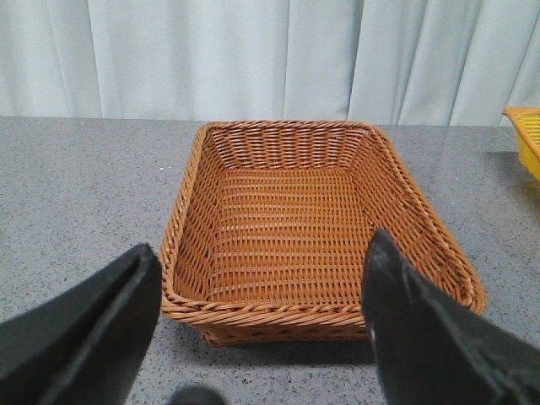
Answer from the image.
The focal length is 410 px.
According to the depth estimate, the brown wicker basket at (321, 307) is 0.28 m from the camera.
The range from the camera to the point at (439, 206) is 0.52 m.
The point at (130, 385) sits 0.09 m from the camera.
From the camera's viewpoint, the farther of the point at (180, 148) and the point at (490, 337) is the point at (180, 148).
